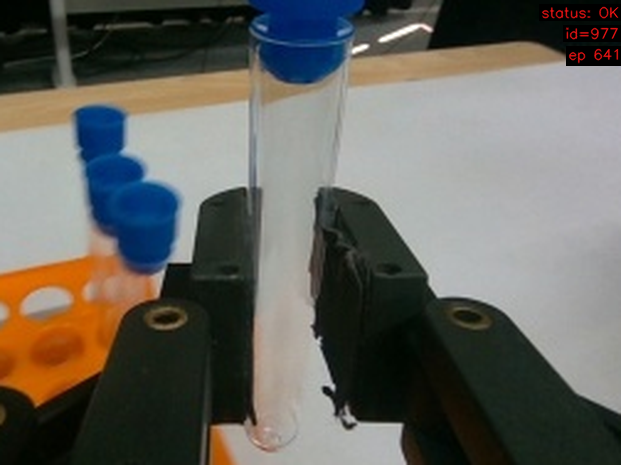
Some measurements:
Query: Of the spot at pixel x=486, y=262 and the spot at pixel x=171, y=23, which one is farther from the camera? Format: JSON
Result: {"value": "spot at pixel x=171, y=23"}
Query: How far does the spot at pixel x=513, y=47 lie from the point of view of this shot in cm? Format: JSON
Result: {"value_cm": 69.7}
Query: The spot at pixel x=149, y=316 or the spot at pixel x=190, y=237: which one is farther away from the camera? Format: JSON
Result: {"value": "spot at pixel x=190, y=237"}
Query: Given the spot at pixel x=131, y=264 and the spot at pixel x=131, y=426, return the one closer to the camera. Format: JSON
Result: {"value": "spot at pixel x=131, y=426"}
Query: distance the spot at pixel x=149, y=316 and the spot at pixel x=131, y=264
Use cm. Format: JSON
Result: {"value_cm": 6.6}
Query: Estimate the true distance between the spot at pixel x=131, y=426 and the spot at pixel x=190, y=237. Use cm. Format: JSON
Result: {"value_cm": 25.1}
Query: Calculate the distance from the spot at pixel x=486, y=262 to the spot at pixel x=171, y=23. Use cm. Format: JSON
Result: {"value_cm": 214.2}
